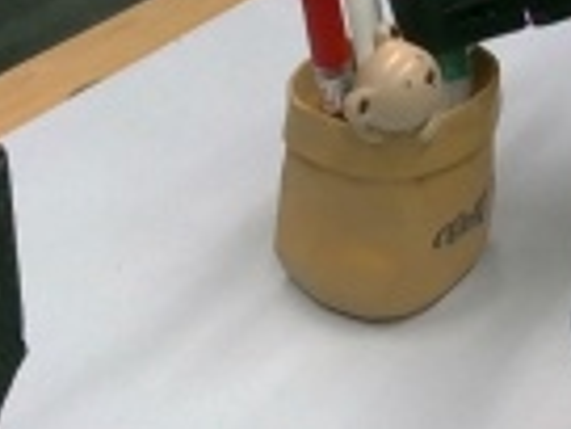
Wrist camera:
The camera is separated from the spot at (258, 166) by 42.6 centimetres.
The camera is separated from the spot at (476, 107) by 30.2 centimetres.
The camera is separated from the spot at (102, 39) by 59.9 centimetres.
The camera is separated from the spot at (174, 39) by 58.6 centimetres.
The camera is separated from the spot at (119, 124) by 47.2 centimetres.
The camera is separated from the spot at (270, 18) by 56.3 centimetres.
